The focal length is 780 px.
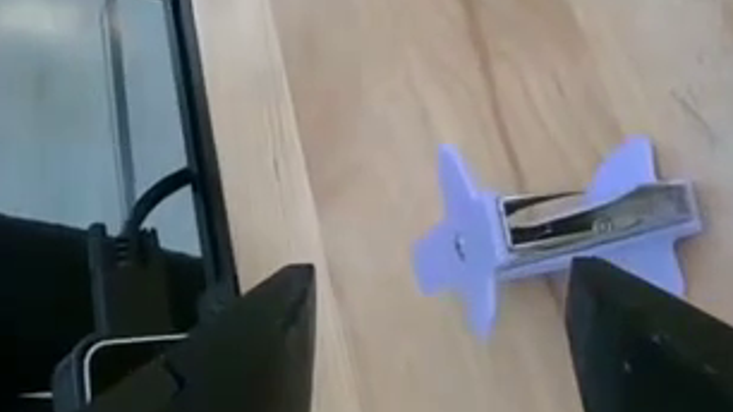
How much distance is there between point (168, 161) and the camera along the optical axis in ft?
6.598

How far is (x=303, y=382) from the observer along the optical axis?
3.67 inches

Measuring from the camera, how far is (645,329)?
0.271 ft

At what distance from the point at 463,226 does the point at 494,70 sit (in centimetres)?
5.7

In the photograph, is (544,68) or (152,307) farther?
(152,307)

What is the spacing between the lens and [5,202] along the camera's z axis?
2929 millimetres

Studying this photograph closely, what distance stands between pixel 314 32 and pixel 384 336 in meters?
0.091

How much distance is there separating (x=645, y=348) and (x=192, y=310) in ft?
0.628

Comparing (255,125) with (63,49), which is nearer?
(255,125)

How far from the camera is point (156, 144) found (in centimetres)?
207.6

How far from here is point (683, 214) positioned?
0.451 feet

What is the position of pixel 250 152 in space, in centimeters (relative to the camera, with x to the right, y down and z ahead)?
(-3.7, -1.8, 24.8)

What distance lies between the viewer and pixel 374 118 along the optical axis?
205 millimetres

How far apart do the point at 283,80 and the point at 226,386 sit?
17.7cm

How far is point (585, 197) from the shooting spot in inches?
6.04

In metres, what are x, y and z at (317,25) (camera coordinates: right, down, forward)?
(-0.014, -0.053, 0.226)

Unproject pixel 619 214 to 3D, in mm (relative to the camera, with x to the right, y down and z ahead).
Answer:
(46, 1, 143)

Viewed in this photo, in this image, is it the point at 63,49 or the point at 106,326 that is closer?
the point at 106,326

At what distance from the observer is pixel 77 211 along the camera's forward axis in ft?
7.948

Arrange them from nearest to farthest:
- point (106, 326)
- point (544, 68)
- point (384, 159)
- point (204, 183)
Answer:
point (544, 68), point (384, 159), point (106, 326), point (204, 183)

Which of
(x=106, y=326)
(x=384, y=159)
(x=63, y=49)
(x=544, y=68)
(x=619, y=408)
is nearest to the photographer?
(x=619, y=408)

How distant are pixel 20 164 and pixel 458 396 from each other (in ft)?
9.706

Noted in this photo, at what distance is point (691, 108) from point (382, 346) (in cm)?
9.5
